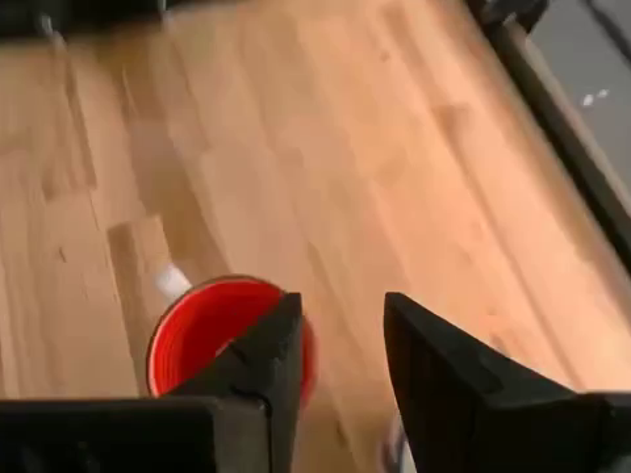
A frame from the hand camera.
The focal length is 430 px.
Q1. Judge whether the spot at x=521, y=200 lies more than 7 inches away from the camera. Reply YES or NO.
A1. YES

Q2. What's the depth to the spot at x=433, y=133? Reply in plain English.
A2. Relative to the camera, the spot at x=433, y=133 sits at a depth of 16.0 inches.

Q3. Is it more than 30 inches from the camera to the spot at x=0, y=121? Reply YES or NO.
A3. NO

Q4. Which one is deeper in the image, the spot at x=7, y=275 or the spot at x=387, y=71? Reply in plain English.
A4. Of the spot at x=387, y=71 and the spot at x=7, y=275, the one farther from the camera is the spot at x=387, y=71.

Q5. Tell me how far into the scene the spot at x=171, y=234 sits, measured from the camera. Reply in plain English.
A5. Relative to the camera, the spot at x=171, y=234 sits at a depth of 13.7 inches.

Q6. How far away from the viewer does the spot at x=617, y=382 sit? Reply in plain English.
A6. Measured from the camera, the spot at x=617, y=382 is 13.3 inches away.

